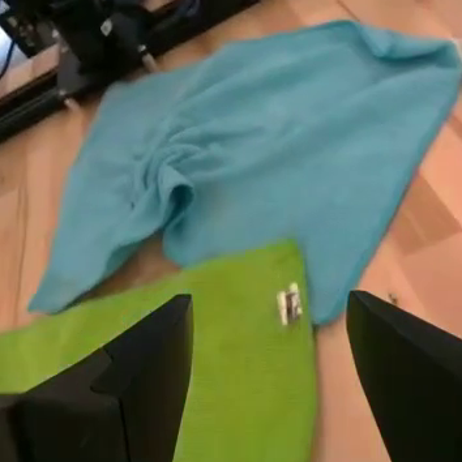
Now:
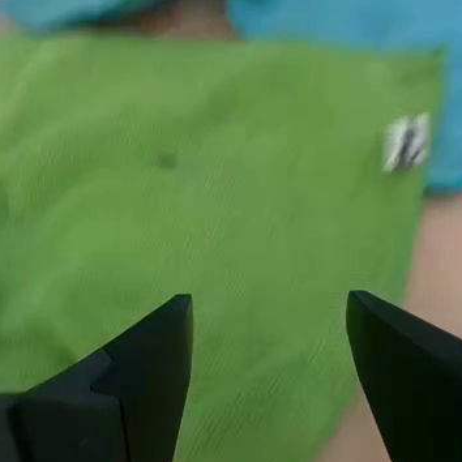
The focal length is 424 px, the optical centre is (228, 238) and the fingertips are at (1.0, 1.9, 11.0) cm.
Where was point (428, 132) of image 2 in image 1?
[301, 290]
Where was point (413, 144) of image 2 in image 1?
[293, 303]
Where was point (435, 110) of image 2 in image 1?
[302, 274]
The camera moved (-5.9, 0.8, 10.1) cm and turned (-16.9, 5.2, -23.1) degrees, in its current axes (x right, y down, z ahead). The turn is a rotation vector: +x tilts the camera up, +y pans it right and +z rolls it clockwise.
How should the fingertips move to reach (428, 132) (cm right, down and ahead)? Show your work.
Same point in image 1: (301, 290)
Lens distortion: small
With the camera's turn undone = (301, 290) rotated by (16.9, -5.2, 23.1) degrees = (262, 184)
Disparity in x = 262 - 428 = -166 px
Pixels from centre = 262 - 228 = 34 px
Depth = (focal length * move right - pixels from centre * move ahead) / disparity = (424 * (-5.9) - 34 * 10.1) / (-166) = (-2501.6 - 343.4) / (-166) = -2845 / (-166) = 17.1 cm
Right of the camera = (x - centre x) * depth / focal length = (428 - 228) * 17.1 / 424 = 8.1 cm
Down from the camera = (y - centre y) * depth / focal length = (132 - 238) * 17.1 / 424 = -4.3 cm
From the fingertips = (right, down, depth) - fingertips = (8.1, -4.3, 17.1) - (1.0, 1.9, 11.0) = (7.1, -6.2, 6.1) cm
If I closed now, would that point be between the fingertips? no
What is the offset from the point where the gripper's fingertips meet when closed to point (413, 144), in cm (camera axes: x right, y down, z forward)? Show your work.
Same point in image 1: (293, 303)
Lens distortion: small
With the camera's turn undone = (293, 303) rotated by (16.9, -5.2, 23.1) degrees = (249, 193)
Disparity in x = 249 - 413 = -164 px
Pixels from centre = 249 - 228 = 21 px
Depth = (focal length * move right - pixels from centre * move ahead) / disparity = (424 * (-5.9) - 21 * 10.1) / (-164) = (-2501.6 - 212.1) / (-164) = -2713.7 / (-164) = 16.5 cm
Right of the camera = (x - centre x) * depth / focal length = (413 - 228) * 16.5 / 424 = 7.2 cm
Down from the camera = (y - centre y) * depth / focal length = (144 - 238) * 16.5 / 424 = -3.7 cm
From the fingertips = (right, down, depth) - fingertips = (7.2, -3.7, 16.5) - (1.0, 1.9, 11.0) = (6.2, -5.6, 5.5) cm
If I closed now, would that point be between the fingertips? no
